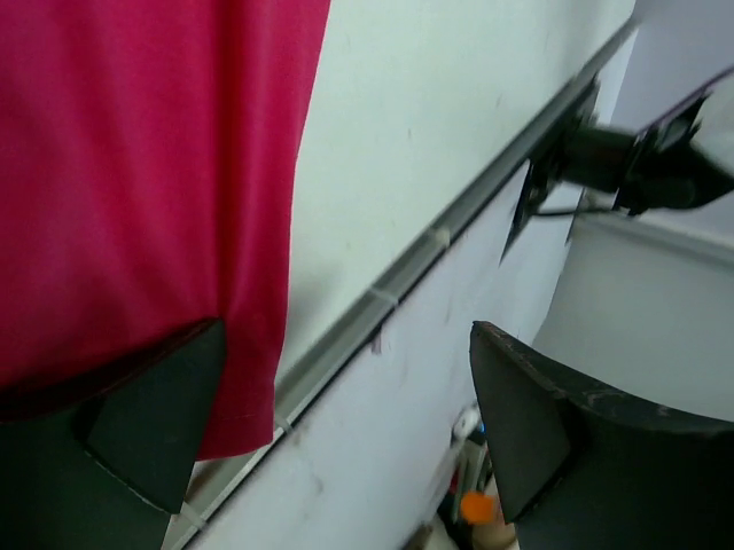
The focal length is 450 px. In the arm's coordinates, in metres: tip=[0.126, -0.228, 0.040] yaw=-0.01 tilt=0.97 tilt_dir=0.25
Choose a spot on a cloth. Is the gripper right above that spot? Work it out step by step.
Cloth: pixel (154, 115)
Going straight down, the gripper lands at: (291, 303)
Error right in the image: about -0.028 m
Error up in the image: about 0.073 m
Image right, in the arm's axes = (cos(yaw), sin(yaw)) = (cos(-0.01), sin(-0.01)) = (1.000, -0.010)
Image up, in the arm's axes = (-sin(yaw), cos(yaw)) = (0.010, 1.000)
Move = error right * image right + error up * image up = -0.028 * (1.000, -0.010) + 0.073 * (0.010, 1.000) = (-0.027, 0.073) m
Target = tip + move = (0.126, -0.228) + (-0.027, 0.073) = (0.099, -0.155) m
Distance to move = sqrt((-0.027)^2 + 0.073^2) = 0.078 m
Lined up (within 0.02 m)? 0.078 >= 0.02, so no
